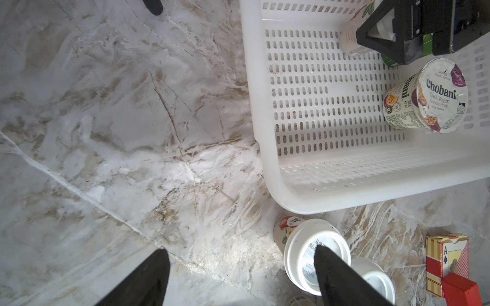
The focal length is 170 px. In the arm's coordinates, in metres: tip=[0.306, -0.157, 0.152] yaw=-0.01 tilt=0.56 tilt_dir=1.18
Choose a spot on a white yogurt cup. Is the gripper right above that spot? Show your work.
White yogurt cup: pixel (366, 268)
Where the gripper would land: (219, 203)
Gap right in the image ≈ 0.154 m
Gap up in the image ≈ -0.058 m
Image right, in the arm's axes = (cos(yaw), sin(yaw)) = (cos(-0.01), sin(-0.01)) = (1.000, -0.010)
Image up, in the arm's axes = (-sin(yaw), cos(yaw)) = (0.010, 1.000)
Move = gap right × image right + gap up × image up = 0.154 × (1.000, -0.010) + (-0.058) × (0.010, 1.000) = (0.153, -0.060) m
Goal = tip + move = (0.306, -0.157) + (0.153, -0.060) = (0.459, -0.217) m
Distance to move = √(0.153² + (-0.060)²) = 0.164 m
Lined up (within 0.02 m)? 0.164 ≥ 0.02, so no
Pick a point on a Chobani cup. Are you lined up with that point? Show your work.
Chobani cup: pixel (426, 103)
Where the gripper would land: (219, 203)
Gap right in the image ≈ 0.258 m
Gap up in the image ≈ 0.123 m
Image right, in the arm's axes = (cos(yaw), sin(yaw)) = (cos(-0.01), sin(-0.01)) = (1.000, -0.010)
Image up, in the arm's axes = (-sin(yaw), cos(yaw)) = (0.010, 1.000)
Move = gap right × image right + gap up × image up = 0.258 × (1.000, -0.010) + 0.123 × (0.010, 1.000) = (0.259, 0.120) m
Goal = tip + move = (0.306, -0.157) + (0.259, 0.120) = (0.565, -0.037) m
Distance to move = √(0.259² + 0.120²) = 0.285 m
Lined up (within 0.02 m)? 0.285 ≥ 0.02, so no
